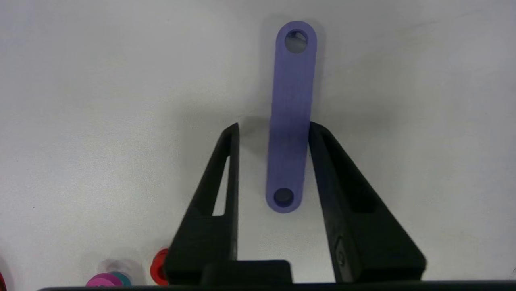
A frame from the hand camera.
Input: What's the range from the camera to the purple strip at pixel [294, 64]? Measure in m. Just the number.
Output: 0.109
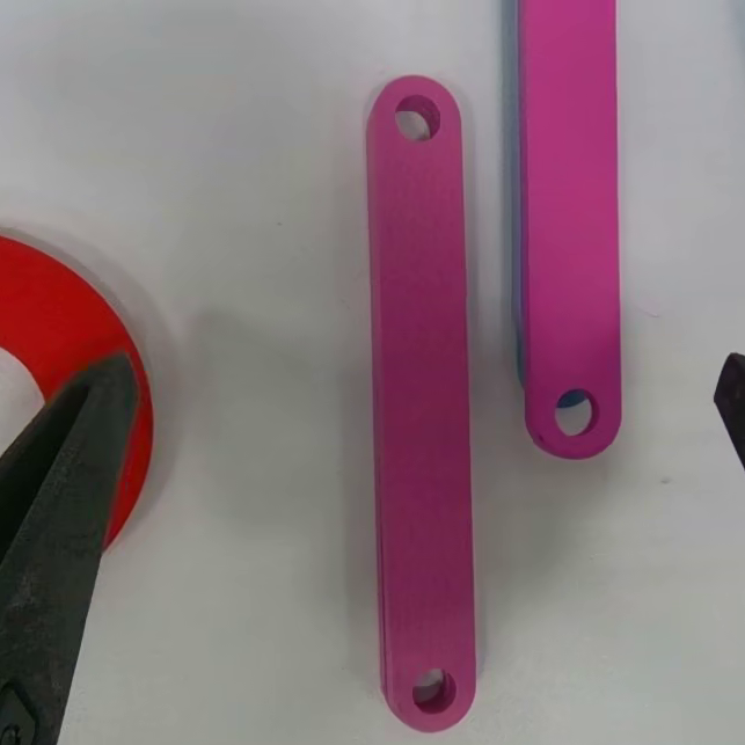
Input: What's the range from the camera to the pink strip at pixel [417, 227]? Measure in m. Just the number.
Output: 0.146
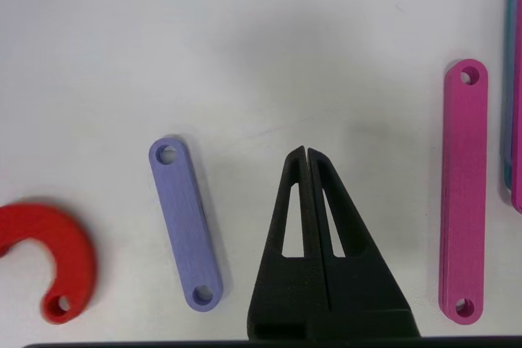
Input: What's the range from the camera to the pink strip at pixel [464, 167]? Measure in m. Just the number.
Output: 0.150
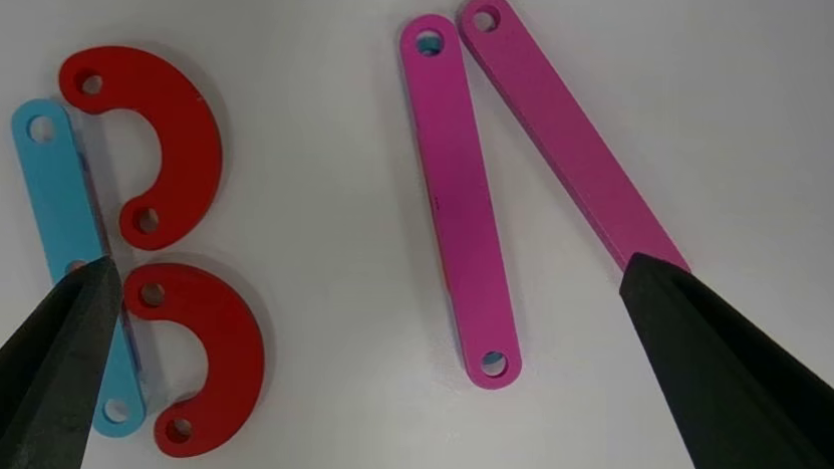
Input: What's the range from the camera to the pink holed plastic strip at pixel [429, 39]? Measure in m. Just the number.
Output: 0.224
